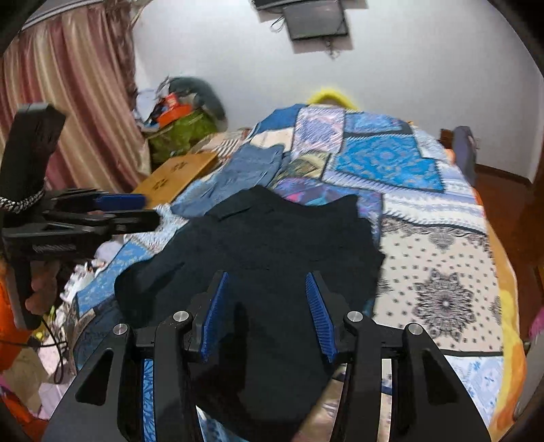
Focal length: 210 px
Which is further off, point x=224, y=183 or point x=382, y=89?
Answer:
Point x=382, y=89
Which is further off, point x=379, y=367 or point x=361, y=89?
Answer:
Point x=361, y=89
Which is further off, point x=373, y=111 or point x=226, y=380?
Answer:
Point x=373, y=111
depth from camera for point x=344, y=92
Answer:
119.2 cm
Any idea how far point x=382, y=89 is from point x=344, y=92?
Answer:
28.4 cm
